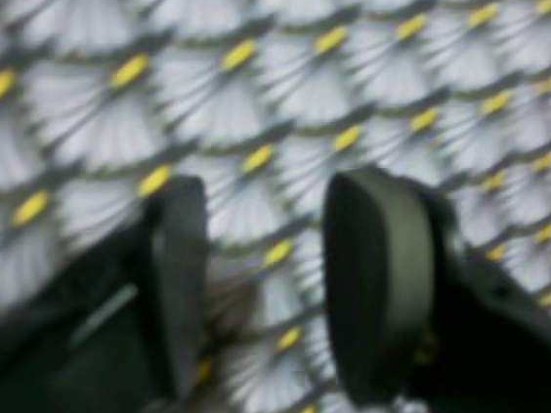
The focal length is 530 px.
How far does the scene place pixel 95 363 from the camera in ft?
0.265

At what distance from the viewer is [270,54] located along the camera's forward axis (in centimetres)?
13.8

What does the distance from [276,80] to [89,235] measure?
0.199 ft

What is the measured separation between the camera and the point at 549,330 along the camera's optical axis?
0.071 meters

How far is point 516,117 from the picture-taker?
0.177 meters

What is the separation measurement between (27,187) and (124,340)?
0.049 meters

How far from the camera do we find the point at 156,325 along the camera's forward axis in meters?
0.093

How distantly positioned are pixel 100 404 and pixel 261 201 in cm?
7.0

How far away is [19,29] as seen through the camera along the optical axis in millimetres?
114

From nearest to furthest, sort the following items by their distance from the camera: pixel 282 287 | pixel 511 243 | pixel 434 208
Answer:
pixel 434 208 → pixel 282 287 → pixel 511 243

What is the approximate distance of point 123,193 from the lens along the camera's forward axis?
4.97 inches

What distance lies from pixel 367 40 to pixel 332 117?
2.4 cm

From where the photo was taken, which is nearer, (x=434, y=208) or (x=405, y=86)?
(x=434, y=208)

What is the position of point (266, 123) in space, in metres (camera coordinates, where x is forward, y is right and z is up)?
(0.140, -0.002, 0.021)

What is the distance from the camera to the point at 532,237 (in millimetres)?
191

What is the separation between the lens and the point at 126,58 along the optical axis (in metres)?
0.124

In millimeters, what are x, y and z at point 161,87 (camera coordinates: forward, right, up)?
(128, -27, 28)

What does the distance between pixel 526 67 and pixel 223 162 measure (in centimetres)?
11.0

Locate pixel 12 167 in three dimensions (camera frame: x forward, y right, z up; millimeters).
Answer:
(116, -57, 8)

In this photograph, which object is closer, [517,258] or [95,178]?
[95,178]

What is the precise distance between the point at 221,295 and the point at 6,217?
0.054m

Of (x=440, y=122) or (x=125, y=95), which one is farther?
(x=440, y=122)

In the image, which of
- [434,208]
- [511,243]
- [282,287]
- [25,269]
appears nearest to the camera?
[434,208]
